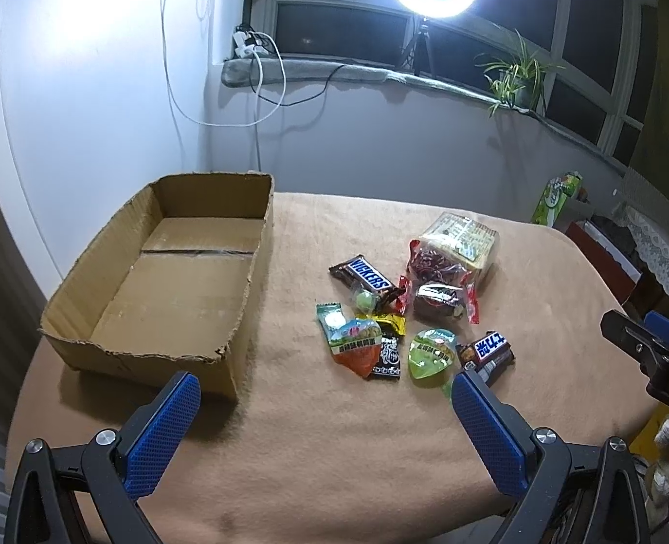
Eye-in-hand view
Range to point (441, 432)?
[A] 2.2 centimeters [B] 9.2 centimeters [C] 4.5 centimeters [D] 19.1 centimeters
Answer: D
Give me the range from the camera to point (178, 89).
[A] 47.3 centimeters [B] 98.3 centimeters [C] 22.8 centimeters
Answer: A
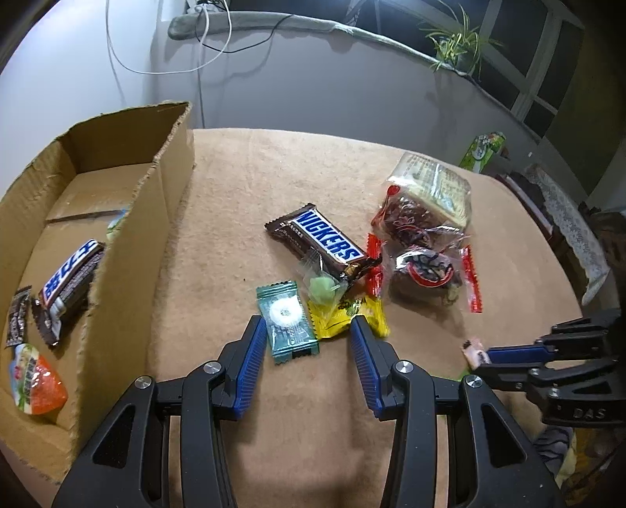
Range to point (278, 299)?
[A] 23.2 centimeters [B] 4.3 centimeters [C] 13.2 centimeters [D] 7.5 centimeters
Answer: C
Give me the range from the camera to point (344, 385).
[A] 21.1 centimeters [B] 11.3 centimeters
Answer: B
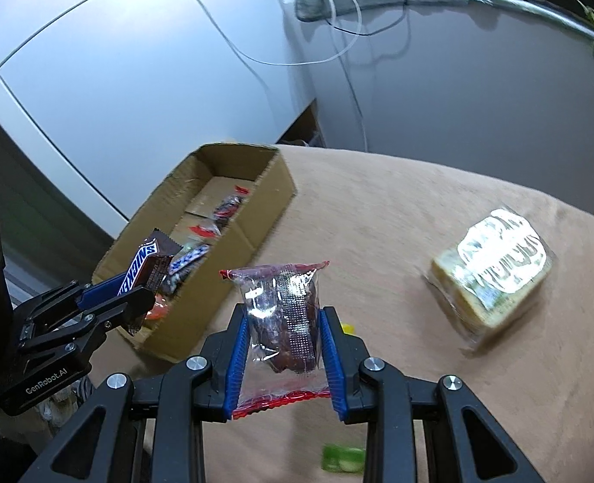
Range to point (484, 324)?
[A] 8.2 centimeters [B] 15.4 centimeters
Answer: B
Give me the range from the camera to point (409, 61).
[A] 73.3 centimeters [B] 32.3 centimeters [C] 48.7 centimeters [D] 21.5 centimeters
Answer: C
